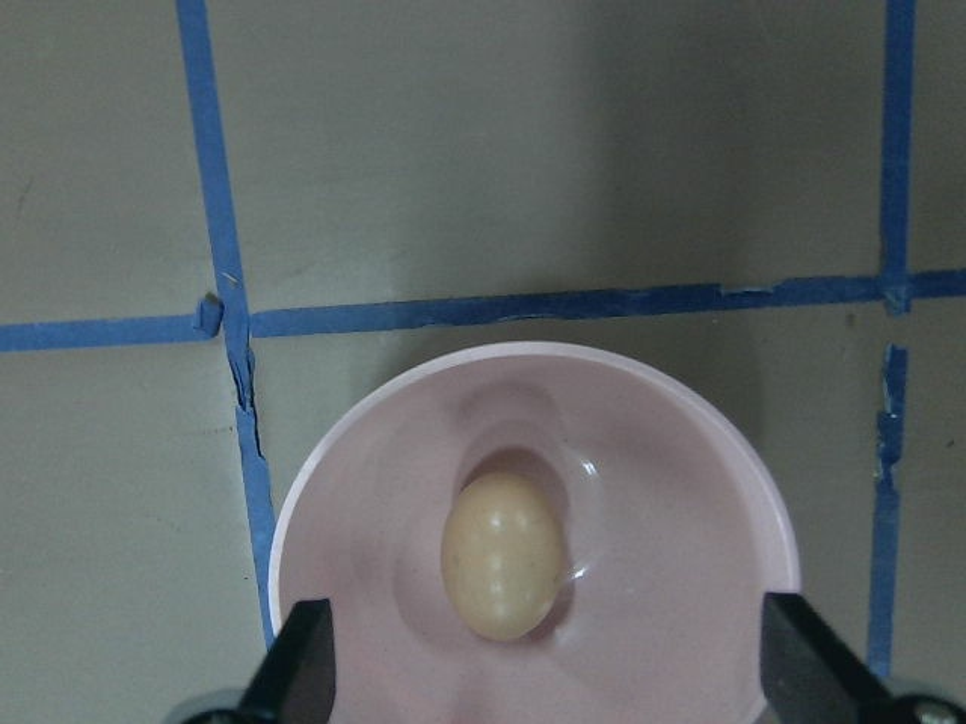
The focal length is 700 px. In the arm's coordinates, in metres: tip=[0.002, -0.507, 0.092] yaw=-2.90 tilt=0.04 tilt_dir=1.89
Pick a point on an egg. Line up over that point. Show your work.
Egg: pixel (501, 551)
Going straight down, the gripper lands at: (525, 504)
Offset right in the picture ≈ -0.008 m
Offset up in the picture ≈ -0.013 m
Picture right, in the arm's axes = (cos(yaw), sin(yaw)) = (cos(-2.90), sin(-2.90)) = (-0.971, -0.239)
Picture up, in the arm's axes = (-sin(yaw), cos(yaw)) = (0.239, -0.971)
Move = offset right × picture right + offset up × picture up = -0.008 × (-0.971, -0.239) + (-0.013) × (0.239, -0.971) = (0.005, 0.015) m
Goal = tip + move = (0.002, -0.507) + (0.005, 0.015) = (0.007, -0.492) m
Distance to move = √(0.005² + 0.015²) = 0.016 m
Lined up before moving (within 0.02 m)? 0.016 < 0.02, so yes
